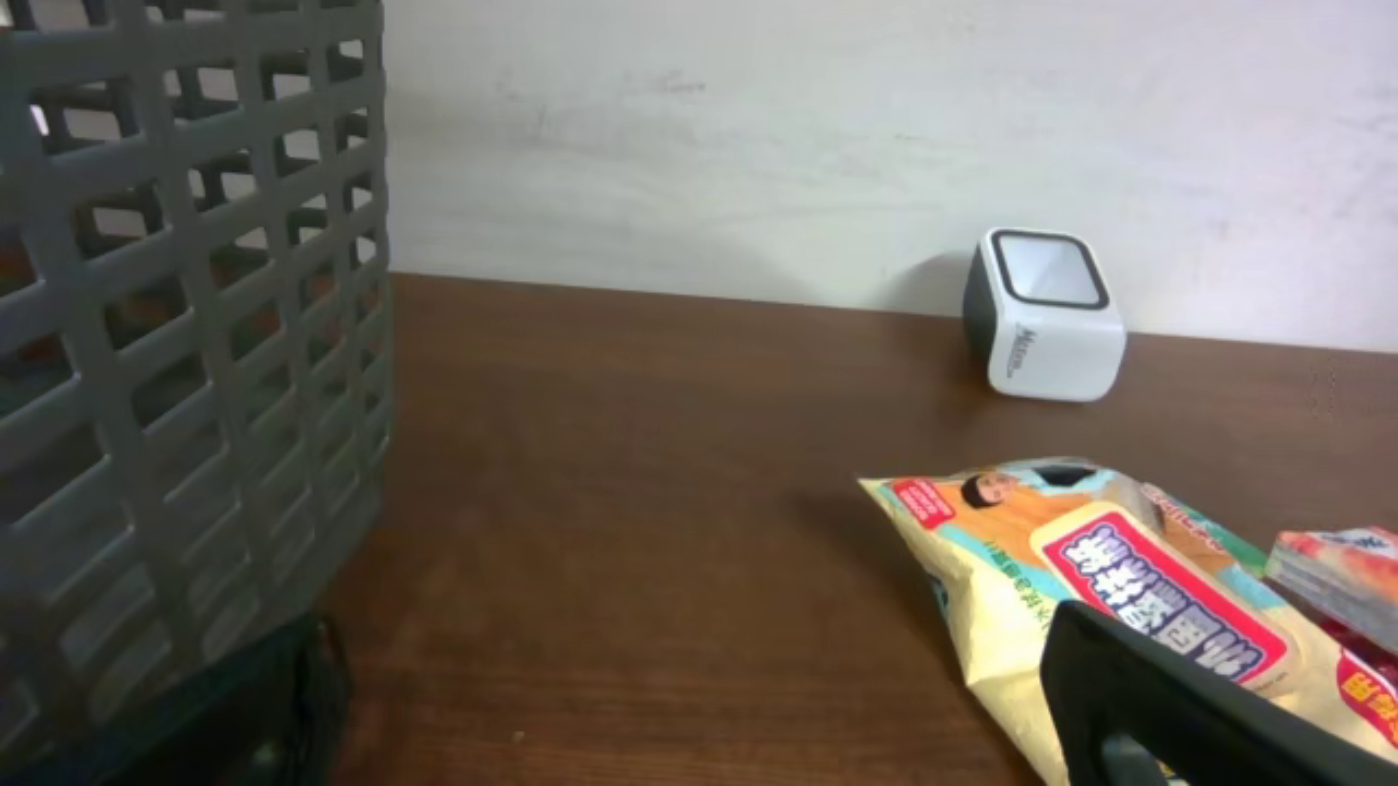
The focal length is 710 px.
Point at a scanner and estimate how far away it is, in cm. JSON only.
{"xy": [1045, 313], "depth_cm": 48.9}
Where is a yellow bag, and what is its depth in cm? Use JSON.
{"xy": [1093, 579], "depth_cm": 29.7}
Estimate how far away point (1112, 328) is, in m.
0.484
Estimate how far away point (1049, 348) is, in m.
0.489
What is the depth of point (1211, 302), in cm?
61.6
